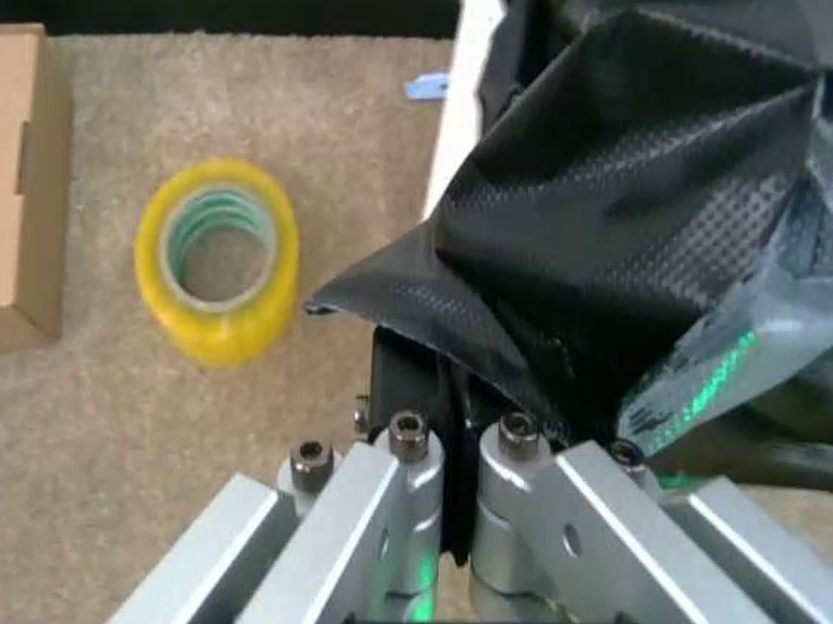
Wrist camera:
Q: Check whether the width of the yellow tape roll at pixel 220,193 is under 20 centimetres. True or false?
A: True.
